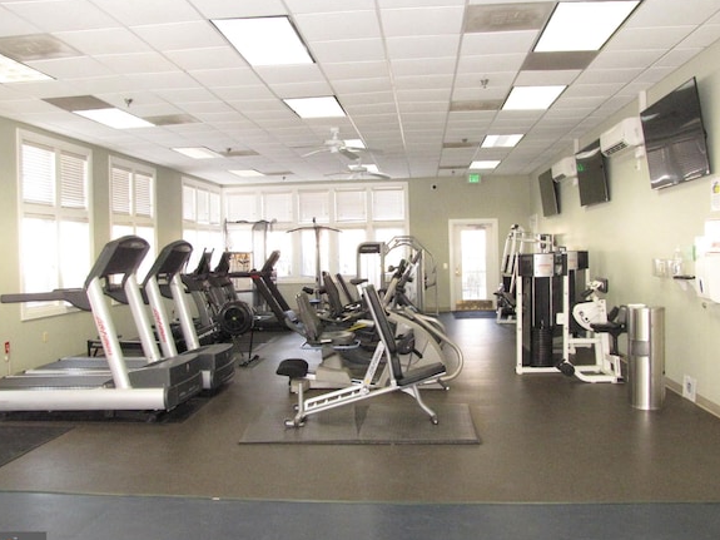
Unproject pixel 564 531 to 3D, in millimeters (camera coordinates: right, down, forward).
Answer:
(1002, 1287, 2665)

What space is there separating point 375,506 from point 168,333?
129 inches

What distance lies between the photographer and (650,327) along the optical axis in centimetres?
472

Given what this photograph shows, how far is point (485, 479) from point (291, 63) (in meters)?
3.62

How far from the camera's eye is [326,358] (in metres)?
5.67

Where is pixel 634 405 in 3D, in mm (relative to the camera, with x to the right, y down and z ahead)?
(2412, 1190, 4769)

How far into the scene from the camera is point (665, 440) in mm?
3921

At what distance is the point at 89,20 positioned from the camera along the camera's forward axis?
3.71 metres

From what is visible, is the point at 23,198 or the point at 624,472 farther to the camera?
the point at 23,198

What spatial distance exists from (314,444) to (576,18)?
3.65 meters

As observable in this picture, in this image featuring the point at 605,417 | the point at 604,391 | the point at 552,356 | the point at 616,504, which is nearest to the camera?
the point at 616,504

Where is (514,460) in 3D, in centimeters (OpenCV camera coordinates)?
(102, 126, 359)

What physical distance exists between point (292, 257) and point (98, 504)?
30.7 ft

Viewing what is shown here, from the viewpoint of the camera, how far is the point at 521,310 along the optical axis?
20.9 ft

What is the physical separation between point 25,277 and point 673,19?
6.98m

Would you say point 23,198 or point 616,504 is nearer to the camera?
point 616,504

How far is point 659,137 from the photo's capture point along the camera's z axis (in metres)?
5.05

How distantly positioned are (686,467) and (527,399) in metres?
1.78

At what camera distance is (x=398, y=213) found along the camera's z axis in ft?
40.2

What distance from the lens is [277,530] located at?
270 cm

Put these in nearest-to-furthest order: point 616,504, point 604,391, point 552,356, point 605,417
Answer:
1. point 616,504
2. point 605,417
3. point 604,391
4. point 552,356

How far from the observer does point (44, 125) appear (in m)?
6.51
